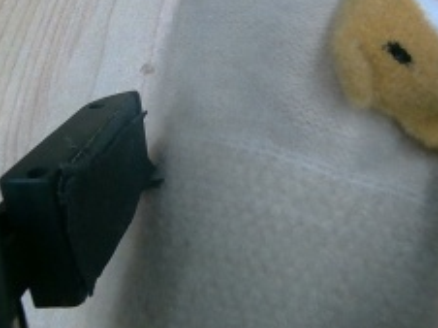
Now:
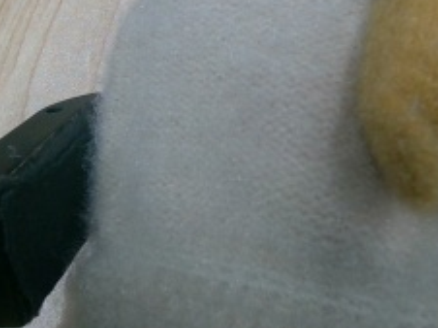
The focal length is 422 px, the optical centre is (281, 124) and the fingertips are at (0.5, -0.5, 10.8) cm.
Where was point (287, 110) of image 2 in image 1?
[291, 47]
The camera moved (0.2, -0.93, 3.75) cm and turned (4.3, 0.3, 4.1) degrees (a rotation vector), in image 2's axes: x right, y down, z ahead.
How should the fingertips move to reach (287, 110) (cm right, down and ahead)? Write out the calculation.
Match in image 1: (291, 47)
Lens distortion: small
Corrected for the turn = (291, 47) rotated by (-4.3, -0.3, -4.1) degrees = (284, 79)
Parallax in y = 79 - 110 = -31 px
Pixels from centre = 79 - 124 = -45 px
Depth = (focal length × move down - pixels from centre × move ahead) / parallax = (422 × (-0.93) - (-45) × 3.75) / (-31) = (-392.46 - (-168.75)) / (-31) = -223.71 / (-31) = 7.2 cm
Right of the camera = (x - centre x) × depth / focal length = (287 - 281) × 7.2 / 422 = 0.1 cm
Down from the camera = (y - centre y) × depth / focal length = (110 - 124) × 7.2 / 422 = -0.2 cm
Offset = (right, down, depth) - fingertips = (0.1, -0.2, 7.2) - (0.5, -0.5, 10.8) = (-0.4, 0.3, -3.6) cm
Between the fingers? maybe
